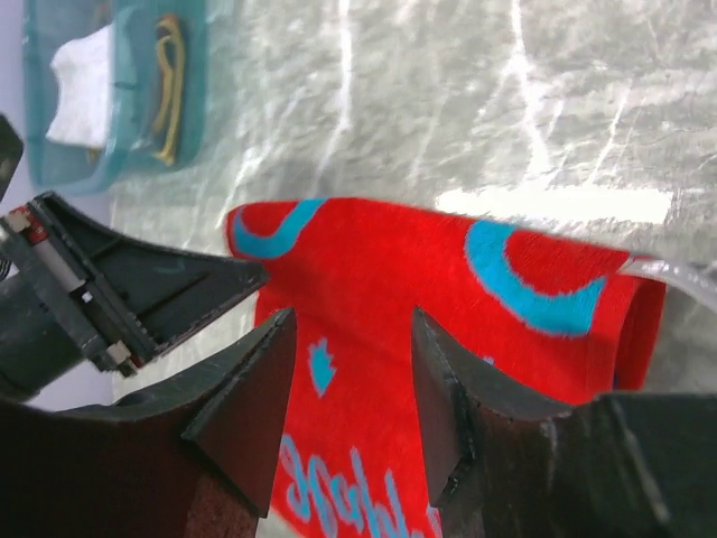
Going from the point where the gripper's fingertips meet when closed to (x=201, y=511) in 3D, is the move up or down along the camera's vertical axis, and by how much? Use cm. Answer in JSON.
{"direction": "down", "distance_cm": 2.2}

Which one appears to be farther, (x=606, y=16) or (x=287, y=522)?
(x=287, y=522)

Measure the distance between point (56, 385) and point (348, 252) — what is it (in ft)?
1.94

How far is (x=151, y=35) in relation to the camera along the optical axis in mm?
399

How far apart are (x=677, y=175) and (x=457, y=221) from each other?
0.282 feet

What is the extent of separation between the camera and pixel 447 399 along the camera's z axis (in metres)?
0.08

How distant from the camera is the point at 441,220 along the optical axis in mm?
212

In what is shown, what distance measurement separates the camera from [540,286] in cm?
16.8

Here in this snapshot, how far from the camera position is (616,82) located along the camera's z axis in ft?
0.55

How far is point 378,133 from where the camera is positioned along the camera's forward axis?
25.2 centimetres

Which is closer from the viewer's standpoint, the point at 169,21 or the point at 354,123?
the point at 354,123

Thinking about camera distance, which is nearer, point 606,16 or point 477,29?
point 606,16

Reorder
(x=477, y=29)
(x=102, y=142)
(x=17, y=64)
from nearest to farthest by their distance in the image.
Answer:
(x=477, y=29) < (x=102, y=142) < (x=17, y=64)

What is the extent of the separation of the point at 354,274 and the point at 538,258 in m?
0.11

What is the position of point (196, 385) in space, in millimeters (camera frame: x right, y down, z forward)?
(-33, 23, 84)

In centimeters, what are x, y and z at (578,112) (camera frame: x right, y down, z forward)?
(8.5, -6.2, 17.6)

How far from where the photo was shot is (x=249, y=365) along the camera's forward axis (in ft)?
0.31

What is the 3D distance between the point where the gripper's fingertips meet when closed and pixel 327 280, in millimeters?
113

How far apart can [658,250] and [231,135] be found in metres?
0.32

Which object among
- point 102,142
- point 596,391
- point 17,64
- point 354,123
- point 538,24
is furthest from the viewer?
point 17,64

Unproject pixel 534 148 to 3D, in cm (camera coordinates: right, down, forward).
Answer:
(7.2, -5.1, 19.0)

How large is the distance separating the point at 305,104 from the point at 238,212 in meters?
0.09

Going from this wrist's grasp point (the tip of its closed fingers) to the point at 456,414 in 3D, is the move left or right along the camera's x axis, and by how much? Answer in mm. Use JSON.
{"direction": "right", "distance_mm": 20}

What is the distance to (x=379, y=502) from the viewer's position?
0.26 m

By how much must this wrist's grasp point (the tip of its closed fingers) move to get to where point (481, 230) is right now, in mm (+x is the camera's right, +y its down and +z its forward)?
(55, -34, 45)

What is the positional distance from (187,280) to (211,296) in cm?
1.6

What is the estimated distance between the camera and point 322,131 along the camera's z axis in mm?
286
